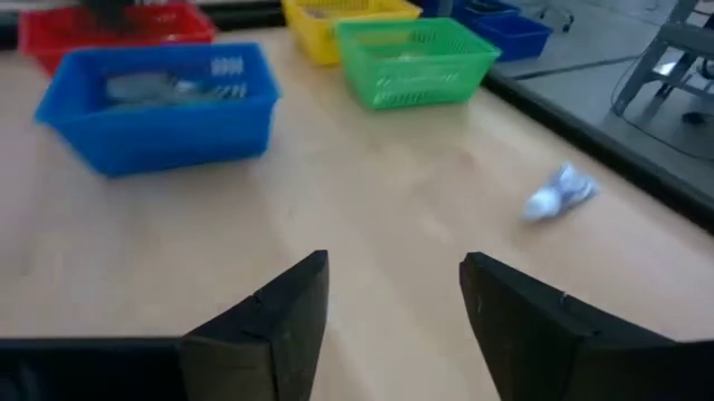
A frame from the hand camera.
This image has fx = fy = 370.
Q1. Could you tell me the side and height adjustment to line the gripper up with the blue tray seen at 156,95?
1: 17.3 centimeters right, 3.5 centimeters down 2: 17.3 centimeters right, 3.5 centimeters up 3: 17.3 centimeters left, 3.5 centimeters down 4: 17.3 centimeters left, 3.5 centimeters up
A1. 4: 17.3 centimeters left, 3.5 centimeters up

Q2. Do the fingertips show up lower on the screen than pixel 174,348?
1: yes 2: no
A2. 2: no

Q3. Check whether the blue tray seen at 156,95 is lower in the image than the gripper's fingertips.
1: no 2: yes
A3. 1: no

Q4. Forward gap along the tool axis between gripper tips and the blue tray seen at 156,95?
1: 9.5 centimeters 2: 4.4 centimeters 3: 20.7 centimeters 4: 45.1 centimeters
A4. 3: 20.7 centimeters

